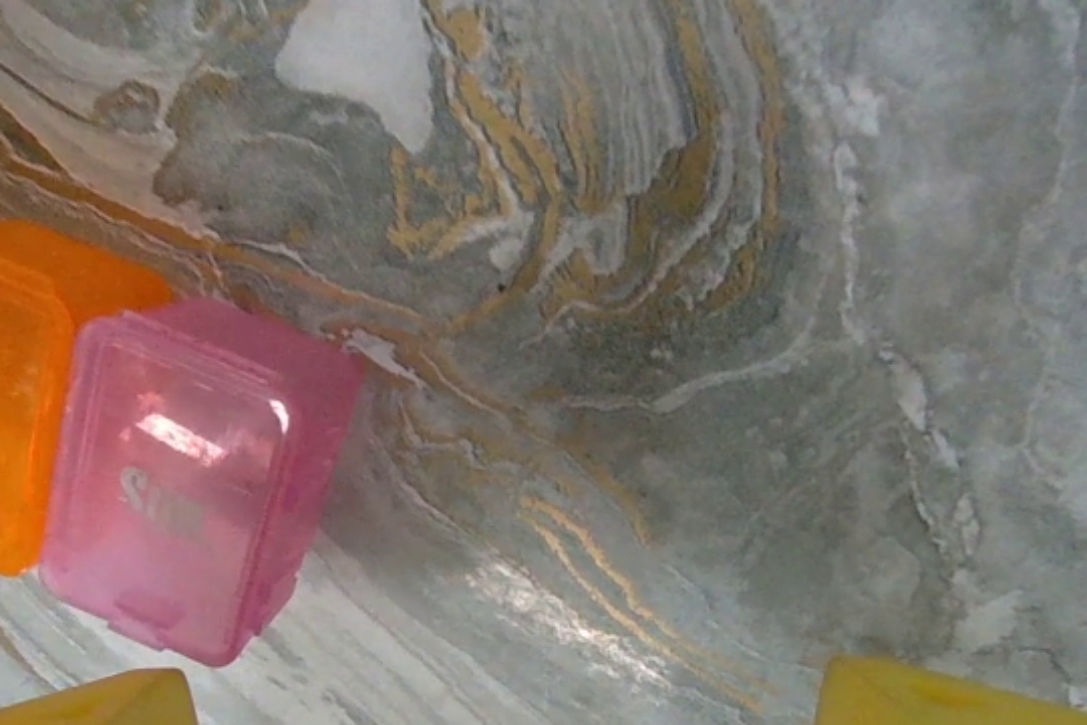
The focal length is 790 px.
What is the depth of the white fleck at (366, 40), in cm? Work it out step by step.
True span: about 1.7 cm
Edges: (306, 8), (430, 75)
Apparent span = sqrt((430 - 306)^2 + (75 - 8)^2) = 141 px
Depth = focal length * true span / apparent span = 790 * 1.7 / 141 = 9.5 cm
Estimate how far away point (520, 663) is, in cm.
11.4
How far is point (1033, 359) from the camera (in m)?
0.09
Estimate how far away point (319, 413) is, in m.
0.09
